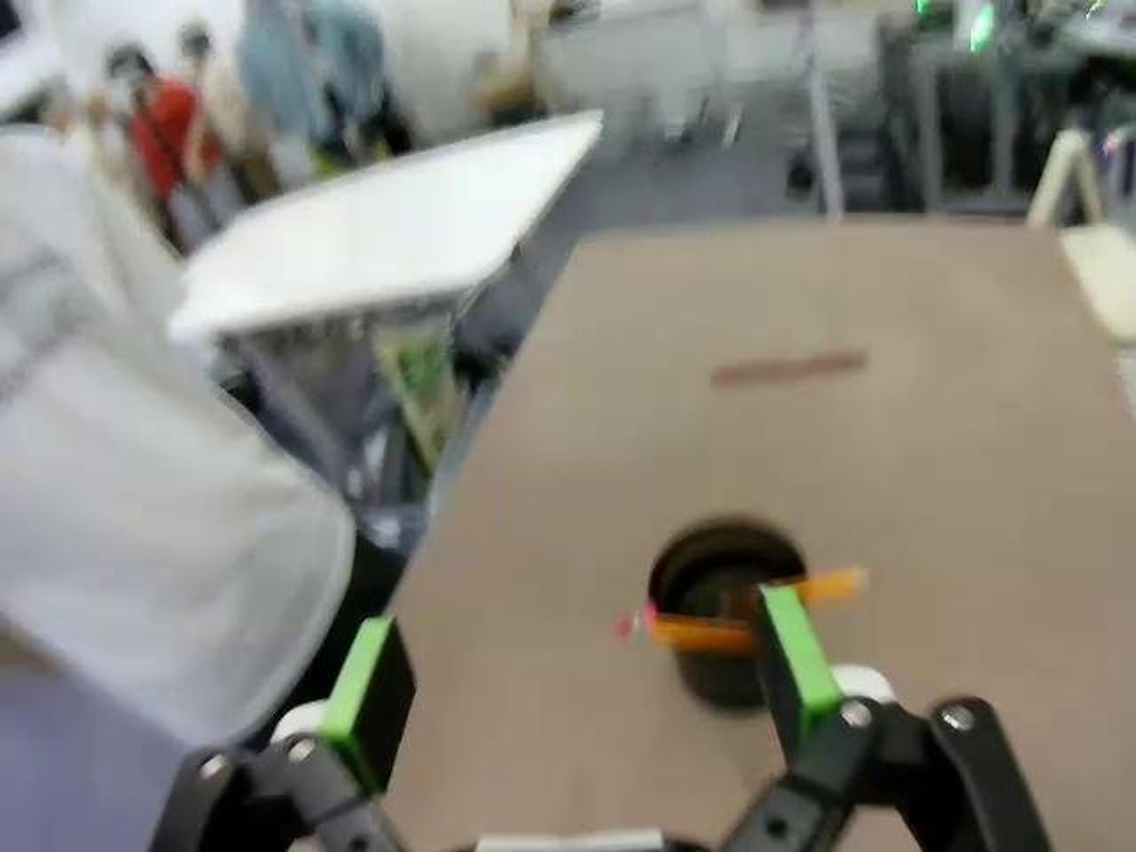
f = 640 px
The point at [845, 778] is 28.5 cm above the table.
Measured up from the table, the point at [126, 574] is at 11.4 cm.
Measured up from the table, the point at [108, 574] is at 12.7 cm.
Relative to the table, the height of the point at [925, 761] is 27.6 cm.
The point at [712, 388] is 0.0 cm above the table.
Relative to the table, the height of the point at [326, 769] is 30.2 cm.
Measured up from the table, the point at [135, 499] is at 14.9 cm.
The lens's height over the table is 38.6 cm.
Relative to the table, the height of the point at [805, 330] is 0.0 cm.
